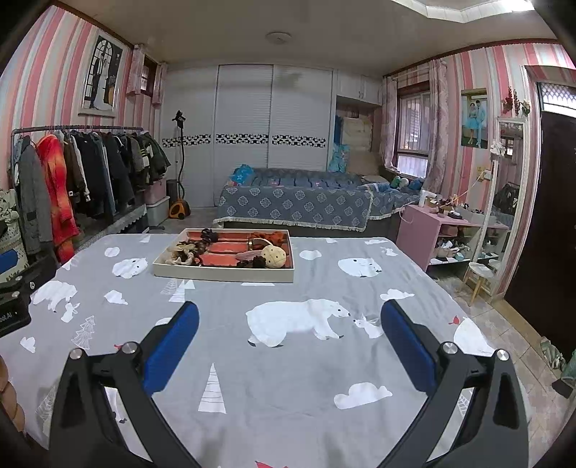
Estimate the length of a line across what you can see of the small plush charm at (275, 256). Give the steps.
True span: about 5.4 cm
Edge pixels: (262, 256), (286, 256)
Span in pixels = 286 - 262 = 24 px
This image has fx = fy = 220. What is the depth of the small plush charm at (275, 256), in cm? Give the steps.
Depth = focal length * true span / span in pixels = 220 * 5.4 / 24 = 49.5 cm
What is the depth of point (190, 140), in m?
3.22
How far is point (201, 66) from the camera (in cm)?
271.9
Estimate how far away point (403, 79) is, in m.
2.51
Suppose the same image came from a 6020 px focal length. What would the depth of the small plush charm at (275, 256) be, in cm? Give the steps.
Depth = focal length * true span / span in pixels = 6020 * 5.4 / 24 = 1354.5 cm
